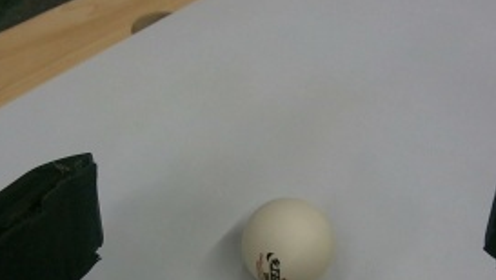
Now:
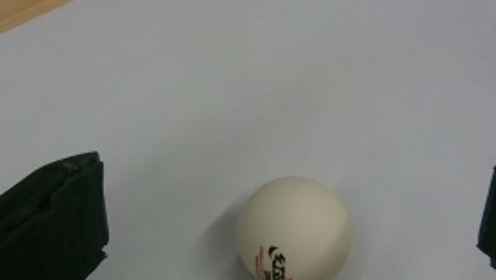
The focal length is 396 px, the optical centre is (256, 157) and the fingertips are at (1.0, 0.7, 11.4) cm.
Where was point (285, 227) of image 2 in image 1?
[279, 237]
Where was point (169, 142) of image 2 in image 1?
[182, 171]
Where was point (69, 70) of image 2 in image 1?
[98, 111]
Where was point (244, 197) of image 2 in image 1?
[247, 215]
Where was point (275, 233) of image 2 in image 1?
[271, 242]
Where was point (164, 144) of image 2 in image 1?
[177, 172]
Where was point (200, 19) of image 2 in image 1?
[209, 64]
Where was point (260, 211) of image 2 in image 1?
[259, 225]
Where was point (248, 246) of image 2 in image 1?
[250, 255]
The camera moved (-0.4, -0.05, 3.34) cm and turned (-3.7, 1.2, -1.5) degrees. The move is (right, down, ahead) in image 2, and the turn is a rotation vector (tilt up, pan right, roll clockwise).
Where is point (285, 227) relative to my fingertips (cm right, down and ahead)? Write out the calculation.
In image 1: (279, 237)
Lens distortion: small
With the camera's turn undone = (279, 237) rotated by (3.7, -1.2, 1.5) degrees = (269, 211)
Parallax in x = 269 - 285 = -16 px
Pixels from centre = 269 - 256 = 13 px
Depth = (focal length * move right - pixels from centre * move ahead) / parallax = (396 * (-0.4) - 13 * 3.34) / (-16) = (-158.4 - 43.42) / (-16) = -201.82 / (-16) = 12.6 cm
Right of the camera = (x - centre x) * depth / focal length = (285 - 256) * 12.6 / 396 = 0.9 cm
Down from the camera = (y - centre y) * depth / focal length = (227 - 157) * 12.6 / 396 = 2.2 cm
From the fingertips = (right, down, depth) - fingertips = (0.9, 2.2, 12.6) - (1.0, 0.7, 11.4) = (-0.1, 1.5, 1.2) cm
Would the fingertips close on that exact spot? no
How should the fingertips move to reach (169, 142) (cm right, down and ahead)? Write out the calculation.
In image 1: (182, 171)
Lens distortion: small
With the camera's turn undone = (182, 171) rotated by (3.7, -1.2, 1.5) degrees = (173, 143)
Parallax in x = 173 - 169 = 4 px, too small to triangulate
Depth by eye: about 17.8 cm
Right of the camera = (x - centre x) * depth / focal length = (169 - 256) * 17.8 / 396 = -3.9 cm
Down from the camera = (y - centre y) * depth / focal length = (142 - 157) * 17.8 / 396 = -0.7 cm
From the fingertips = (right, down, depth) - fingertips = (-3.9, -0.7, 17.8) - (1.0, 0.7, 11.4) = (-4.9, -1.4, 6.4) cm
Would the fingertips close on that exact spot? no
